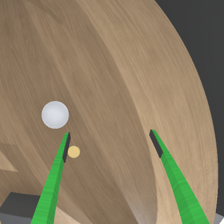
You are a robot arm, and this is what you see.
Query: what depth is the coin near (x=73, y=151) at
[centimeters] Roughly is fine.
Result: Approx. 21 cm.
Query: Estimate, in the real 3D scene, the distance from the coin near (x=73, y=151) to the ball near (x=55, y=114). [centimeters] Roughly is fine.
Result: Approx. 8 cm.
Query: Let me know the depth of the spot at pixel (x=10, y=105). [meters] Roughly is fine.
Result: Approx. 0.18 m.
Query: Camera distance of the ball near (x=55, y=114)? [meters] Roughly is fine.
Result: Approx. 0.17 m.
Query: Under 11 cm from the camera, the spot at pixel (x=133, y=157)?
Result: No.
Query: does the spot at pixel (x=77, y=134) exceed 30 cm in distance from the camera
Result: No.
